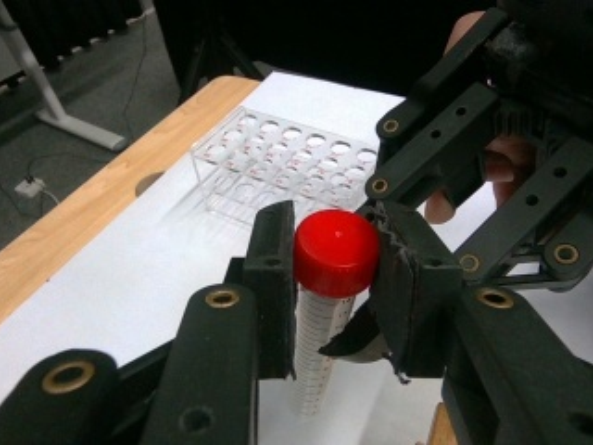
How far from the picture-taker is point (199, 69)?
4.914 ft

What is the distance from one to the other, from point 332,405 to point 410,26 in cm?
96.1

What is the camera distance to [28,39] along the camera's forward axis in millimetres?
1927

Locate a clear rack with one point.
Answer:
[275, 162]

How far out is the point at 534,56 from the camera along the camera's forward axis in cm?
12.0

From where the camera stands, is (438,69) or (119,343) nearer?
(438,69)

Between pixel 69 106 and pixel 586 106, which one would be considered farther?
pixel 69 106

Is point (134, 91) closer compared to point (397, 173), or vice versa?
point (397, 173)

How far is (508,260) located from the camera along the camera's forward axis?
0.361 feet

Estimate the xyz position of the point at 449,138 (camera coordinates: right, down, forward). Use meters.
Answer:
(0.050, -0.028, 0.131)

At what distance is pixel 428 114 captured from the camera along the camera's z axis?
139 mm

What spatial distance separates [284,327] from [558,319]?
0.30 meters

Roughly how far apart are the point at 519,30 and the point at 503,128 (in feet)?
0.10

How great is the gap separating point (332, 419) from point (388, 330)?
0.20 meters

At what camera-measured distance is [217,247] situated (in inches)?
14.43

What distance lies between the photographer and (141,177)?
47.4 cm

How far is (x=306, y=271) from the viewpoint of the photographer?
0.309 feet

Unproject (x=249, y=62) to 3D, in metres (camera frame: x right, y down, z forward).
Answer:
(-0.179, -0.608, 1.524)
